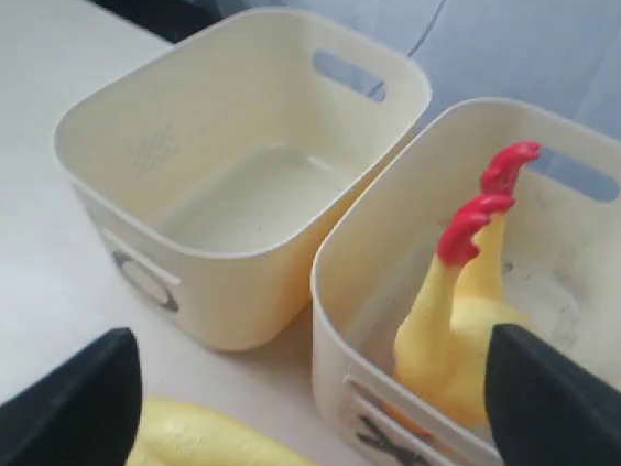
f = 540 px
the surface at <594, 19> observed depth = 18.8 inches
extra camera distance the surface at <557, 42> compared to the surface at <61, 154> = 7.1 inches
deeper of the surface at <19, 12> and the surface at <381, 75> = the surface at <19, 12>
